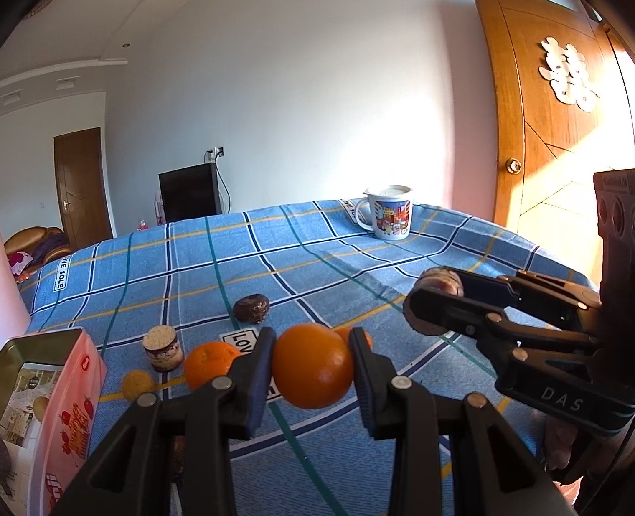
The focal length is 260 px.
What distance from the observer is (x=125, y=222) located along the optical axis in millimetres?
2978

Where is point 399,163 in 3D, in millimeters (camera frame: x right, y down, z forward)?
(395, -457, 1134)

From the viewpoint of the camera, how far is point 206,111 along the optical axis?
1577 millimetres

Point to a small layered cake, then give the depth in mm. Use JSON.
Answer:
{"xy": [162, 349], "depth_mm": 170}

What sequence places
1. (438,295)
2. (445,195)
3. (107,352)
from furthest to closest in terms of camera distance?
(445,195), (107,352), (438,295)

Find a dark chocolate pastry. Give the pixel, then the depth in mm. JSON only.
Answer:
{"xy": [252, 308], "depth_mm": 241}

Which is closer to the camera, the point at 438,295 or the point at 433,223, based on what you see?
the point at 438,295

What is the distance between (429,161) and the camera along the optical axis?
41.60 inches

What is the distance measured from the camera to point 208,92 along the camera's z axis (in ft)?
4.95

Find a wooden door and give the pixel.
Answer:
(560,122)

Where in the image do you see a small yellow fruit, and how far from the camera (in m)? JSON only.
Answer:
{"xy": [137, 384], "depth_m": 0.138}

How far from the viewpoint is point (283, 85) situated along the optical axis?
1.25m

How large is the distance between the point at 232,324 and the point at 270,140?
4.666ft

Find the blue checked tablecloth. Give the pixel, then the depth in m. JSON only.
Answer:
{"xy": [318, 268], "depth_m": 0.369}

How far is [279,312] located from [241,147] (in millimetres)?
1571

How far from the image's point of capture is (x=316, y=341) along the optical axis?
100mm

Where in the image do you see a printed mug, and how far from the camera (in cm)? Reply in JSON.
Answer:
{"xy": [387, 212], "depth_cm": 46.9}

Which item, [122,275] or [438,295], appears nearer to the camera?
[438,295]

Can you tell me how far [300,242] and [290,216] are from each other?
7.2 cm

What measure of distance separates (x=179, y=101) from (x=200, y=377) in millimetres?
2389

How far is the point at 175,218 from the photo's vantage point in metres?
1.88

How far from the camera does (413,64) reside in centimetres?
89.5

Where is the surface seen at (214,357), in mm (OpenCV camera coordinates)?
(-70, 68, 155)
